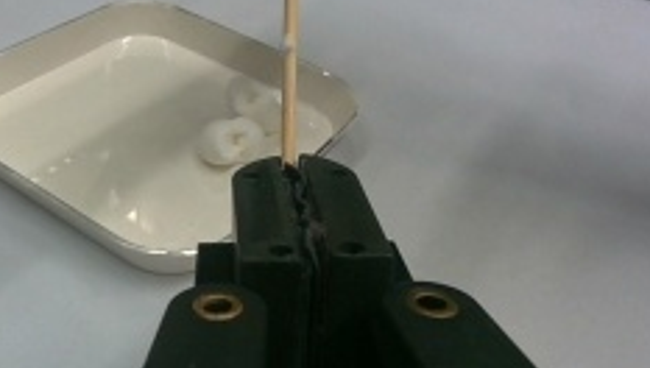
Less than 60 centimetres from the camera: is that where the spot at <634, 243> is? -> yep
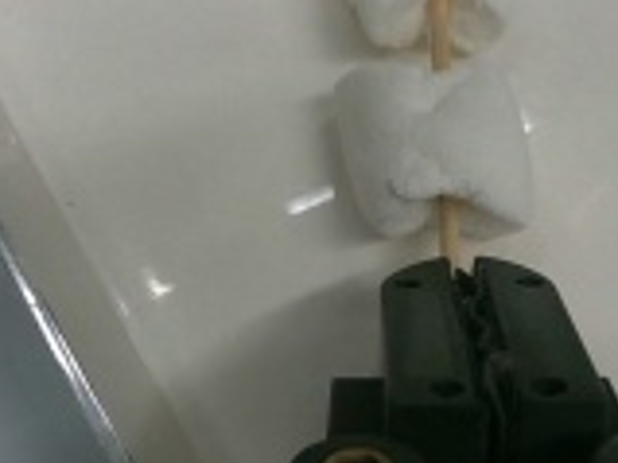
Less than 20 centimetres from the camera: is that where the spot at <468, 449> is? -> yep
